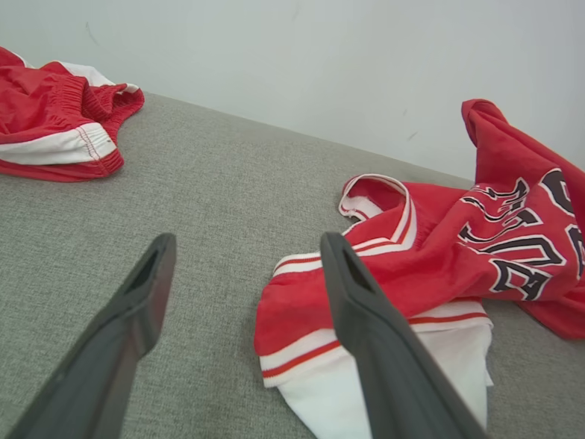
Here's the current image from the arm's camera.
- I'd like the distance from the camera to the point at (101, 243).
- The point at (101, 243) sits about 19.5 cm away.
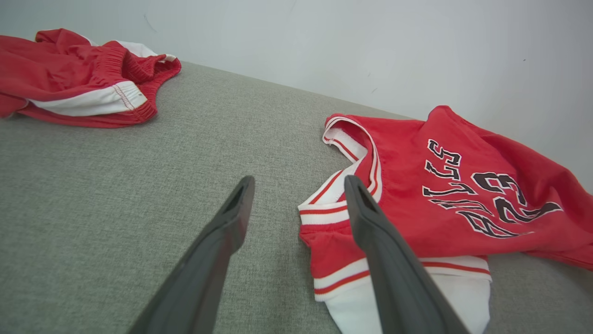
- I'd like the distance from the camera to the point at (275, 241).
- The point at (275, 241) sits about 15.8 cm away.
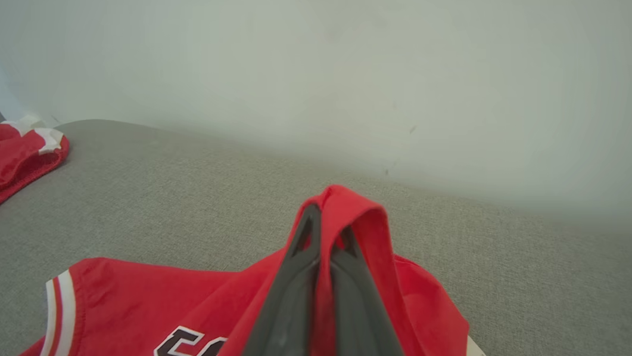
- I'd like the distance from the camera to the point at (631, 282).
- The point at (631, 282) sits about 21.4 cm away.
